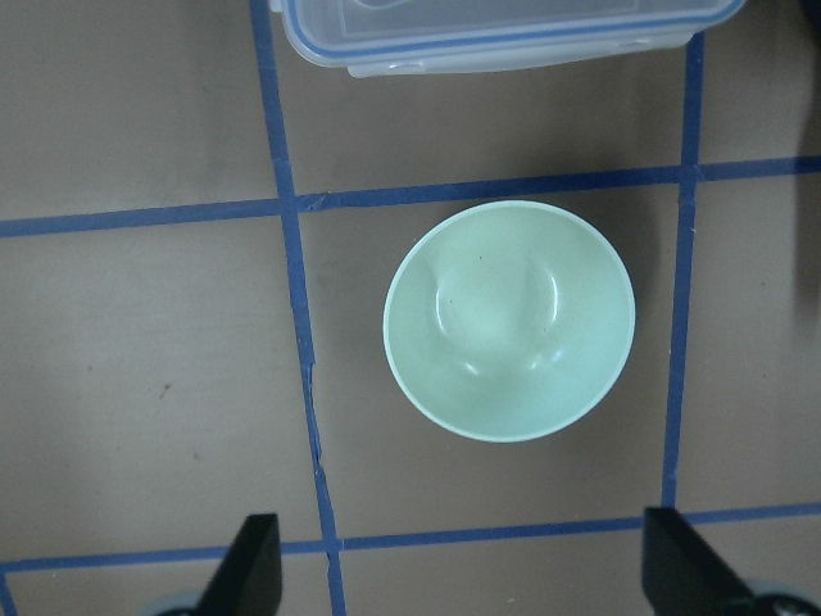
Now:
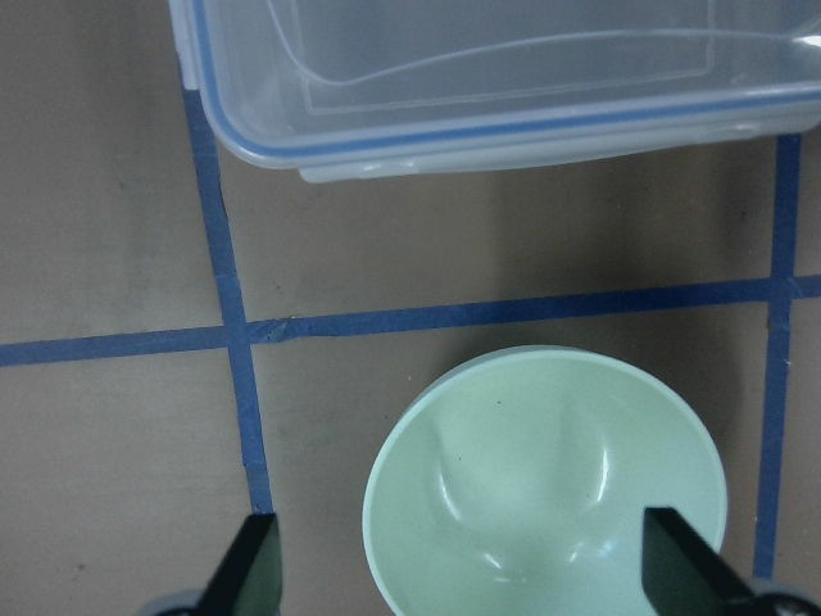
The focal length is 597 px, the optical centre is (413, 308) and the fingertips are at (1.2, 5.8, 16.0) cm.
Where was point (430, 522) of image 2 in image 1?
[430, 340]
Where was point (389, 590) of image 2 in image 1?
[401, 378]
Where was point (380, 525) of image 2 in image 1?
[395, 332]
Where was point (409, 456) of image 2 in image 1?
[415, 285]
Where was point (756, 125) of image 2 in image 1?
[649, 39]
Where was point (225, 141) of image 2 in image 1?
[297, 46]
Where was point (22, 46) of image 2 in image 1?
out of view
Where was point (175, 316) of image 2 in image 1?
[242, 190]
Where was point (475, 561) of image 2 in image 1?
[460, 370]
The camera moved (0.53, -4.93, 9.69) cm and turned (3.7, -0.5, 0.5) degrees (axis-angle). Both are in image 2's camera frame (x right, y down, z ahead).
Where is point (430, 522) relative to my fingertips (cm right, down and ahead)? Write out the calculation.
Match in image 1: (430, 340)
Lens distortion: small
Without the rotation = (430, 340) rotated by (-3.7, 0.5, -0.5) degrees = (436, 379)
Shift in y = 379 - 522 = -143 px
Pixels from centre = 379 - 308 = 71 px
Depth = (focal length * move down - pixels from centre * move ahead) / shift = (597 * (-4.93) - 71 * 9.69) / (-143) = (-2943.21 - 687.99) / (-143) = -3631.2 / (-143) = 25.4 cm
Right of the camera = (x - centre x) * depth / focal length = (430 - 413) * 25.4 / 597 = 0.7 cm
Down from the camera = (y - centre y) * depth / focal length = (522 - 308) * 25.4 / 597 = 9.1 cm
From the fingertips = (right, down, depth) - fingertips = (0.7, 9.1, 25.4) - (1.2, 5.8, 16.0) = (-0.5, 3.3, 9.4) cm
Would closing now pinch that exact spot? no
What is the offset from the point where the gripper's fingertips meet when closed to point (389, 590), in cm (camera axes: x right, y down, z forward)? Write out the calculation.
Match in image 1: (401, 378)
Lens distortion: small
Without the rotation = (401, 378) rotated by (-3.7, 0.5, -0.5) degrees = (407, 418)
Shift in y = 418 - 590 = -172 px
Pixels from centre = 418 - 308 = 110 px
Depth = (focal length * move down - pixels from centre * move ahead) / shift = (597 * (-4.93) - 110 * 9.69) / (-172) = (-2943.21 - 1065.9) / (-172) = -4009.11 / (-172) = 23.3 cm
Right of the camera = (x - centre x) * depth / focal length = (389 - 413) * 23.3 / 597 = -0.9 cm
Down from the camera = (y - centre y) * depth / focal length = (590 - 308) * 23.3 / 597 = 11.0 cm
From the fingertips = (right, down, depth) - fingertips = (-0.9, 11.0, 23.3) - (1.2, 5.8, 16.0) = (-2.1, 5.2, 7.3) cm
Would closing now pinch that exact spot? no
